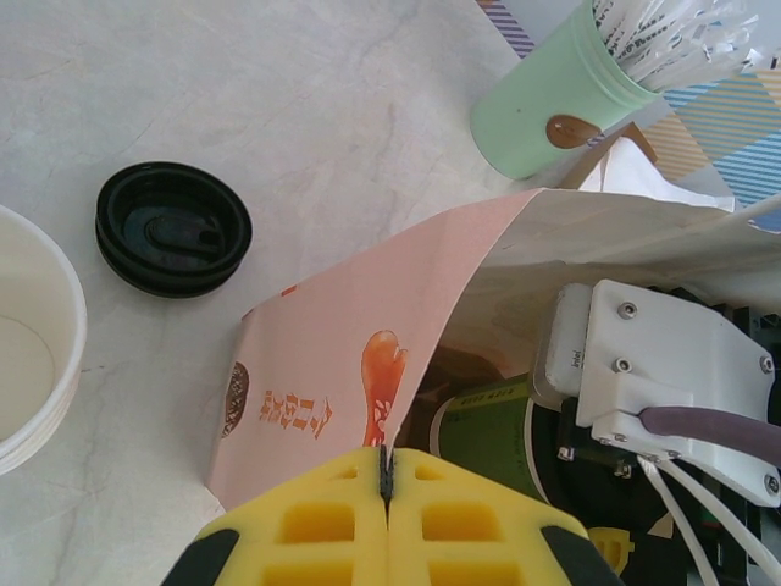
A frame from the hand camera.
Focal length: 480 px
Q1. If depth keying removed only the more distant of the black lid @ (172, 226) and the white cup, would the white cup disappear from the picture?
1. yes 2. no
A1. 2

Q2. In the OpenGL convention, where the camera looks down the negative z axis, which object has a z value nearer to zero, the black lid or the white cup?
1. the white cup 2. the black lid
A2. 1

